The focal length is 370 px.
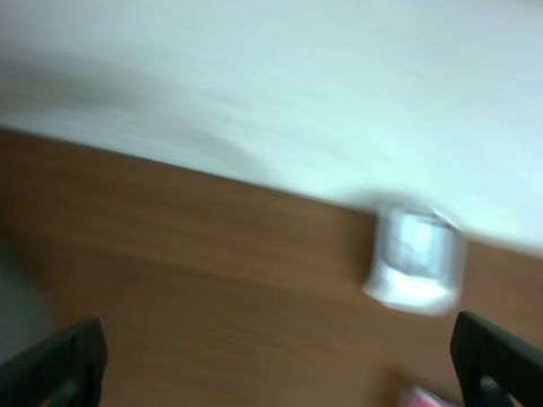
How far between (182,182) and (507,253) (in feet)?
1.75

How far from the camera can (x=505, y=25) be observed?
11.42 inches

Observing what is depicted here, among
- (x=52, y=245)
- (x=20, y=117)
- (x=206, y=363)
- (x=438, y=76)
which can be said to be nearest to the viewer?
(x=438, y=76)

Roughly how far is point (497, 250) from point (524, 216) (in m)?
0.10

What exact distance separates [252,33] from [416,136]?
212 millimetres

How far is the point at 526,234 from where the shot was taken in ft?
1.77

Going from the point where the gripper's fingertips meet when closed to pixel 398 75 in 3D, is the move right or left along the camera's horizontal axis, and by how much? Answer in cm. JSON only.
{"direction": "right", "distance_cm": 12.1}

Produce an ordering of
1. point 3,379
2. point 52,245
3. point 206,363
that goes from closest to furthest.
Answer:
point 3,379 → point 206,363 → point 52,245

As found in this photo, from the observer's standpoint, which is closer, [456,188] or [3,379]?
[3,379]

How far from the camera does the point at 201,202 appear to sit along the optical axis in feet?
1.84

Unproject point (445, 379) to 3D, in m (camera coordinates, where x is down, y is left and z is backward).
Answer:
(0.237, -0.233, -0.482)

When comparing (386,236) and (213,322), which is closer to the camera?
(213,322)

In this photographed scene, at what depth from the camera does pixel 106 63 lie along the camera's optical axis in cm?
43.1

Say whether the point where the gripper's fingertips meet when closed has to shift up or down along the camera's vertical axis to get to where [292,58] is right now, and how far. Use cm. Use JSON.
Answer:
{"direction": "up", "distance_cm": 17.9}

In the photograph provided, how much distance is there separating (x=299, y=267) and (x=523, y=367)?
1.540 ft

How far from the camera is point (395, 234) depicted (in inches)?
19.83

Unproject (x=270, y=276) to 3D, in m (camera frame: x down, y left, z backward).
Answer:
(0.103, 0.001, -0.521)

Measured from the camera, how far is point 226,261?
20.62 inches

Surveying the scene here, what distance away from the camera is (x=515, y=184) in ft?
1.46

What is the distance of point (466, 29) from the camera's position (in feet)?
0.99

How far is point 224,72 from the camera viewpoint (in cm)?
40.2

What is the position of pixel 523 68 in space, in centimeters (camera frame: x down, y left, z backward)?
(-12.0, -22.4, -31.7)

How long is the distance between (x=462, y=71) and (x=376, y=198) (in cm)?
24.2

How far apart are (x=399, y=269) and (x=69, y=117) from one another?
1.680 feet

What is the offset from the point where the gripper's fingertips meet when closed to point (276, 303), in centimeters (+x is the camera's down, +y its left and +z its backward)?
(10.3, -0.5, -40.9)

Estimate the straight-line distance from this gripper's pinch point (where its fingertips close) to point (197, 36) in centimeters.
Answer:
35.0

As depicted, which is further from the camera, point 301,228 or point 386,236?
point 301,228
